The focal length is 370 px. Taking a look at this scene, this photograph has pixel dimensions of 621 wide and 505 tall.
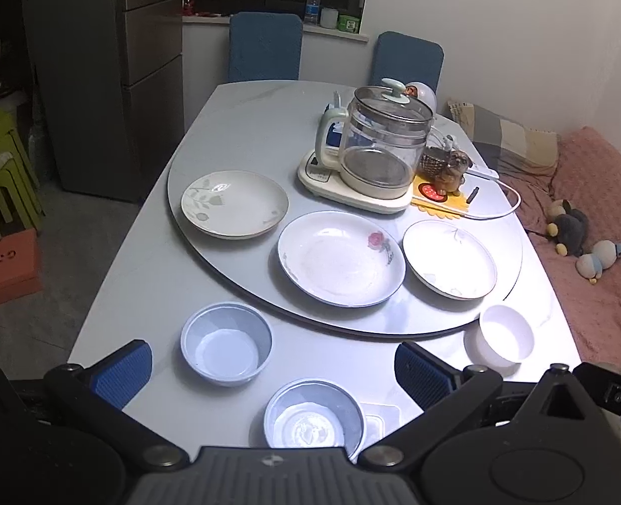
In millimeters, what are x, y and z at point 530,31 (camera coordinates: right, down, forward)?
(1250, -1208, 1559)

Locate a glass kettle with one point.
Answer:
(380, 150)

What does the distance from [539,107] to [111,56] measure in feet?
7.506

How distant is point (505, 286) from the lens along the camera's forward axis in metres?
0.666

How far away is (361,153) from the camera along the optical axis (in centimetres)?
67.7

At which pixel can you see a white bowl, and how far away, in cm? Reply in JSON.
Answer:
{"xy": [505, 339], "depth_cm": 59.9}

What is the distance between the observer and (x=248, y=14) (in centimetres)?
154.7

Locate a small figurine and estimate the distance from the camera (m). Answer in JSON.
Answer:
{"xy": [445, 170], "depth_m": 0.807}

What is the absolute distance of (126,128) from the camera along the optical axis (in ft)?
4.973

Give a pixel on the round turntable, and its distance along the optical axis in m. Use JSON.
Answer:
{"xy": [254, 142], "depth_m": 0.903}

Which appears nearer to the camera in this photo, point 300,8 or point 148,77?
point 148,77

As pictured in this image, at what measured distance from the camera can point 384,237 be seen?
0.642m

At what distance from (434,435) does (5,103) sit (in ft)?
8.781

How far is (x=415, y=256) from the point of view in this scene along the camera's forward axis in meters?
0.674

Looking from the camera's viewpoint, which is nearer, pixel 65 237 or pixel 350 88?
pixel 350 88

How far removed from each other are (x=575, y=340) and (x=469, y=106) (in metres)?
1.329

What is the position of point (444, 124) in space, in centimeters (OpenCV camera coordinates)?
(48.4, -45.4, 123.7)

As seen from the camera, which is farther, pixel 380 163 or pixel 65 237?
pixel 65 237

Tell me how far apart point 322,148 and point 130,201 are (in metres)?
1.478

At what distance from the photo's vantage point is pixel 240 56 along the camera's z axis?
65.12 inches

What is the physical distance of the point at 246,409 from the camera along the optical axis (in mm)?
452
